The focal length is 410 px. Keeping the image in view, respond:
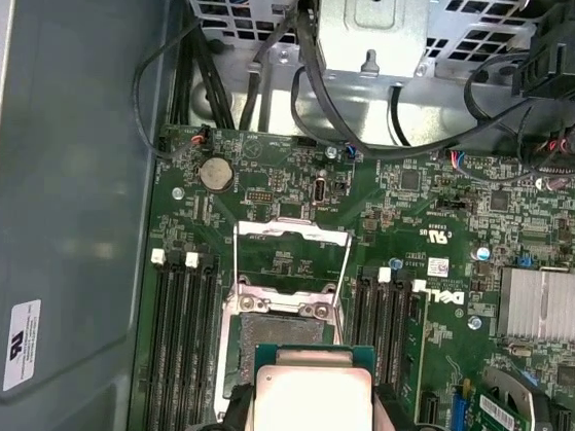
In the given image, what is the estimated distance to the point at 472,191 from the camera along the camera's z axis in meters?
0.260

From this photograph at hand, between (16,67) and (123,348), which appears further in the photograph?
(123,348)

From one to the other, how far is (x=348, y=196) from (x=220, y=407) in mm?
154

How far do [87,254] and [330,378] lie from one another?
0.404 feet

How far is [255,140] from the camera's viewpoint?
264 millimetres

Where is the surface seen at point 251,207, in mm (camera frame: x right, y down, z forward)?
(-23, -5, 260)

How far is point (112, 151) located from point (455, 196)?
202 millimetres

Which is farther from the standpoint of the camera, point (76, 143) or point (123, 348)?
point (123, 348)

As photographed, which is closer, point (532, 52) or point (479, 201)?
point (532, 52)

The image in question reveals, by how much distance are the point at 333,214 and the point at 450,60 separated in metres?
0.130

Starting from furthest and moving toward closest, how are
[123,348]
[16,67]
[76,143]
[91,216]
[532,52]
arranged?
1. [123,348]
2. [532,52]
3. [91,216]
4. [76,143]
5. [16,67]

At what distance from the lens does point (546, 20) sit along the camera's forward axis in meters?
0.211

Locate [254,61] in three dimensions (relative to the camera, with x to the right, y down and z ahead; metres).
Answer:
(-0.022, -0.104, 0.278)

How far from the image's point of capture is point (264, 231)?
0.212m

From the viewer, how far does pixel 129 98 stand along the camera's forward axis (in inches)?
8.63

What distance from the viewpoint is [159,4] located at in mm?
254

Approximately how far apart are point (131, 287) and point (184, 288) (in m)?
0.032

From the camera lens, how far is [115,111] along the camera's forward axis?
0.204 m

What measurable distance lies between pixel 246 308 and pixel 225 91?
0.147 metres

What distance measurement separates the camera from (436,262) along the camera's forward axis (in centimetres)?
25.6

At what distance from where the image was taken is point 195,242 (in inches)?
10.17

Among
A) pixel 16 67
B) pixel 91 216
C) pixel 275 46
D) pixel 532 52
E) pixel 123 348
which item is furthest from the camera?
pixel 275 46

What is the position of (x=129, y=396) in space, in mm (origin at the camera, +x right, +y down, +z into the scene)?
(-100, 114, 252)
